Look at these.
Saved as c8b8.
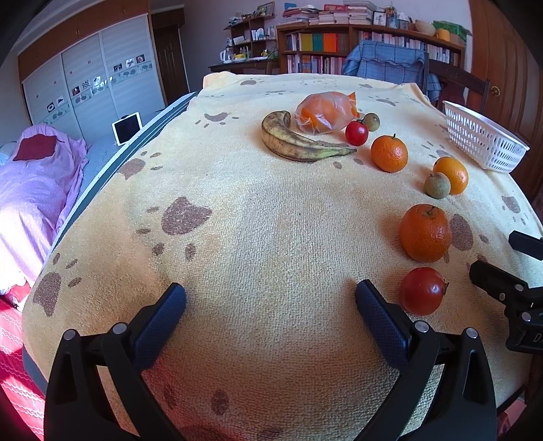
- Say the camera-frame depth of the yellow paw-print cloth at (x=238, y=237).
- 5.5in
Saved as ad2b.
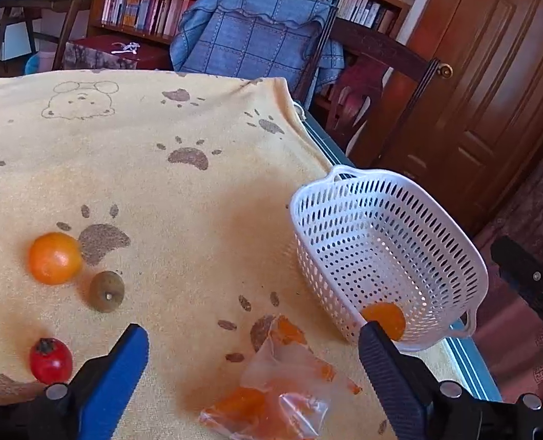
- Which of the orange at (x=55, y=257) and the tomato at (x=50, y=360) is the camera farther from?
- the orange
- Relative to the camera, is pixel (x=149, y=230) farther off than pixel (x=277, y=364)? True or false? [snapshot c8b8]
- true
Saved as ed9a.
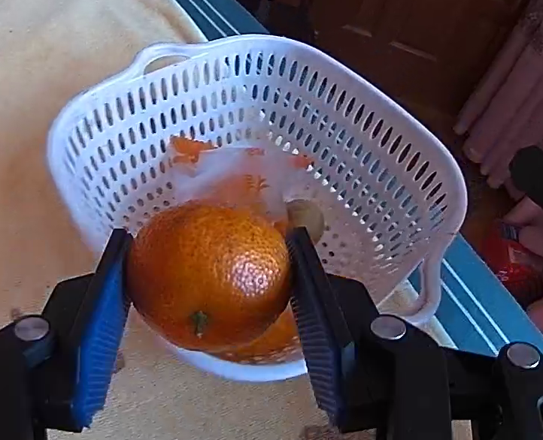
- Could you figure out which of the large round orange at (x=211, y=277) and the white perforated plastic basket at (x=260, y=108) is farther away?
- the white perforated plastic basket
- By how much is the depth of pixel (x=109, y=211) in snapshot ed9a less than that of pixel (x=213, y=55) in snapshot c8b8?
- 99.3in
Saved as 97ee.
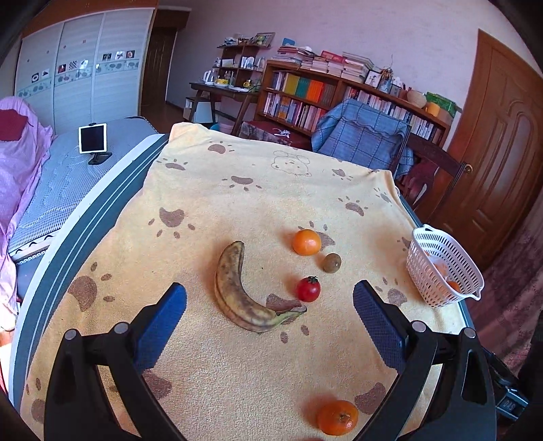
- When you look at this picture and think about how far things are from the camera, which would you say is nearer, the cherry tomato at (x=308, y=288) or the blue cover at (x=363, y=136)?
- the cherry tomato
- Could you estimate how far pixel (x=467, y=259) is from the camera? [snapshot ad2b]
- 10.5in
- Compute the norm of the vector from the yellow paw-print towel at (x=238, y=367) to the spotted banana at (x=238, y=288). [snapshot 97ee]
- 3.2in
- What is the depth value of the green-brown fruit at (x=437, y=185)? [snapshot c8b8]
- 5.7in
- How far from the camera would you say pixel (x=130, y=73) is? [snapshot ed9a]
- 8.5in
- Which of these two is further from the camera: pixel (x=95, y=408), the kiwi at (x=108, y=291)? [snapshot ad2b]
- the kiwi at (x=108, y=291)
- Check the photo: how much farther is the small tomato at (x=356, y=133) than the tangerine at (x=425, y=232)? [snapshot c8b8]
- 4.3in
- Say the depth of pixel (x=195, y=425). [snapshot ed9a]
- 7.9in
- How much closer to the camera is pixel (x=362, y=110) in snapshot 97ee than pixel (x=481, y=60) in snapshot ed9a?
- 14.4in
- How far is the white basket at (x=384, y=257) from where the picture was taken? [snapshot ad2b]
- 12.9in
